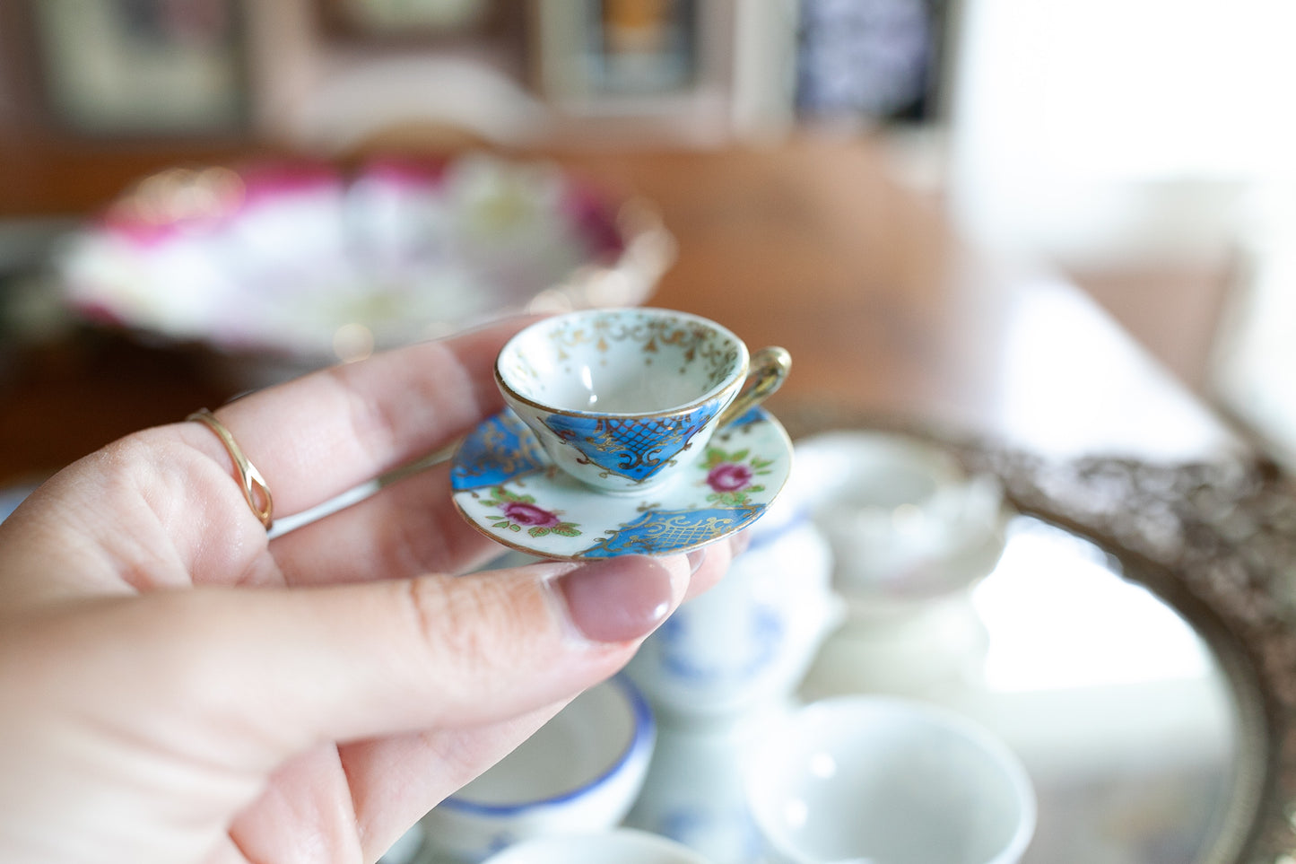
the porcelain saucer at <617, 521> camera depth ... 20.0 centimetres.
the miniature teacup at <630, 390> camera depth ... 22.4 centimetres.
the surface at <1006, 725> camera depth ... 24.5 centimetres.
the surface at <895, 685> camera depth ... 25.4 centimetres.
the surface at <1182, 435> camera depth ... 32.2 centimetres.
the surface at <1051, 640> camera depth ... 26.3 centimetres.
